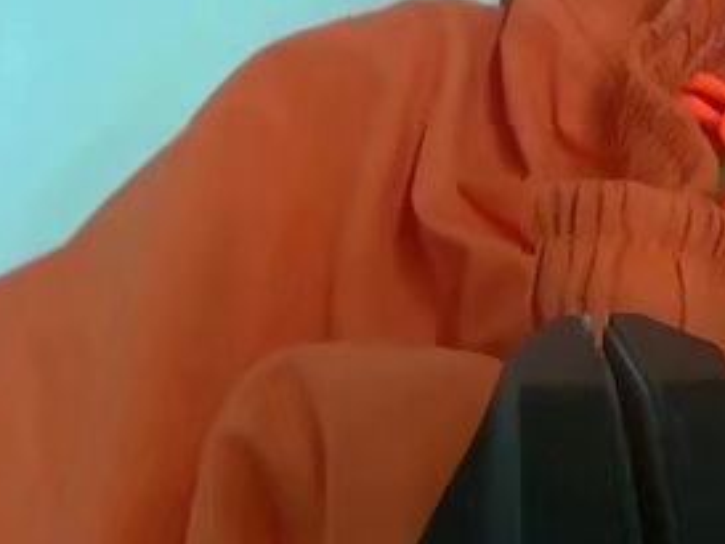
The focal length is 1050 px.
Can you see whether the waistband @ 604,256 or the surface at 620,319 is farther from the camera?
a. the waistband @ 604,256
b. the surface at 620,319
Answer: a
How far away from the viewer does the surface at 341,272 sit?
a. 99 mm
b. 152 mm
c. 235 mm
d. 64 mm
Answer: b
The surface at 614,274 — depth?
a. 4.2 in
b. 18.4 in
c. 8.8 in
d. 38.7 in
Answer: a
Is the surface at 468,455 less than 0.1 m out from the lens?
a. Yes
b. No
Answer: a
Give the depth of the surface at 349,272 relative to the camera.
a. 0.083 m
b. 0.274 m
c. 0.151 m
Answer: c
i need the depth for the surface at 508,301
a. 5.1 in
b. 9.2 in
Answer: a
